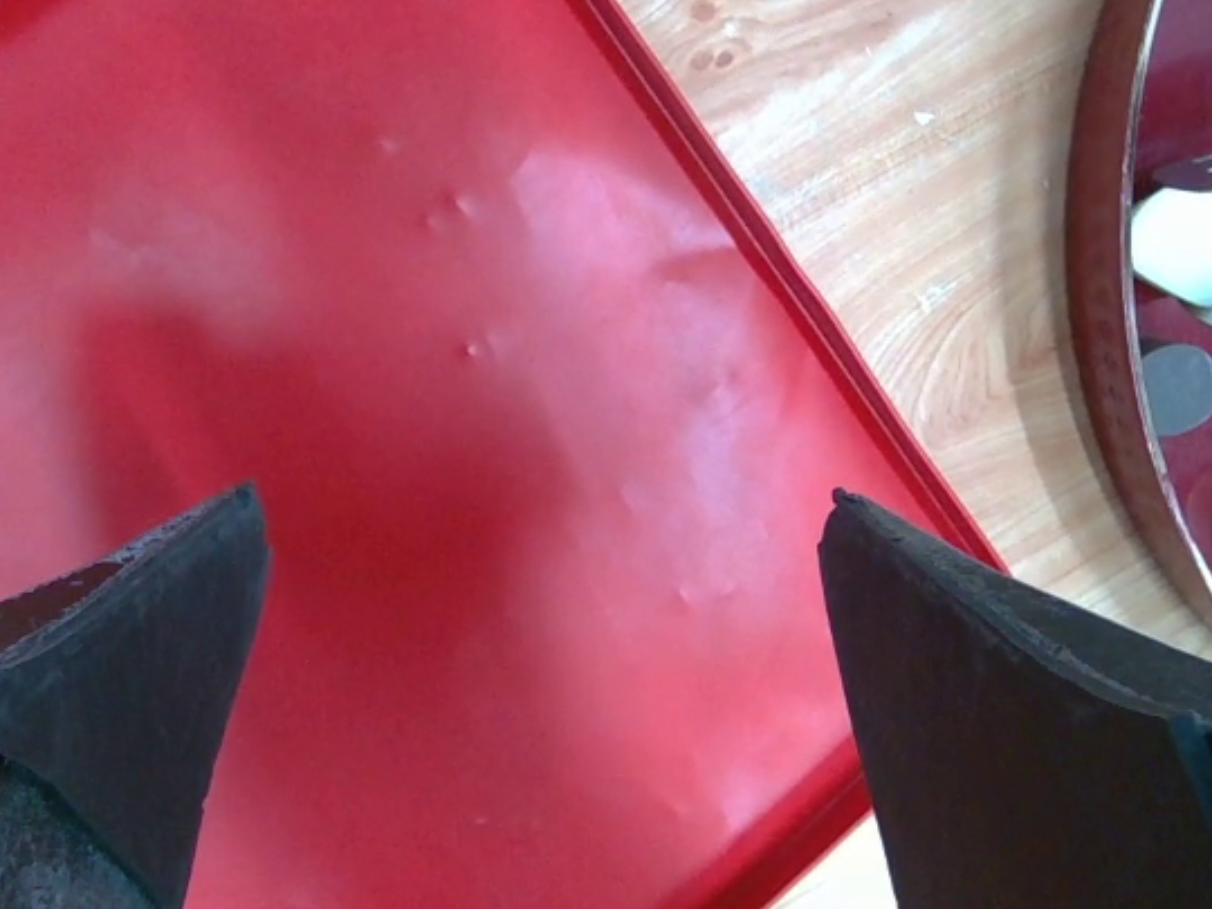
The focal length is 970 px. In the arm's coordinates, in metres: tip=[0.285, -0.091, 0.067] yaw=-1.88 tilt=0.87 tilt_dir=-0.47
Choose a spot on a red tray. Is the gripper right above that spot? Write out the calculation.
Red tray: pixel (265, 207)
Where the gripper would land: (488, 470)
Error right in the image ≈ -0.045 m
Error up in the image ≈ 0.053 m
Image right, in the arm's axes = (cos(yaw), sin(yaw)) = (cos(-1.88), sin(-1.88)) = (-0.304, -0.953)
Image up, in the arm's axes = (-sin(yaw), cos(yaw)) = (0.953, -0.304)
Move = error right * image right + error up * image up = -0.045 * (-0.304, -0.953) + 0.053 * (0.953, -0.304) = (0.064, 0.027) m
Goal = tip + move = (0.285, -0.091) + (0.064, 0.027) = (0.349, -0.064) m
Length of the move = sqrt(0.064^2 + 0.027^2) = 0.069 m
Lined up (within 0.02 m)? 0.069 >= 0.02, so no
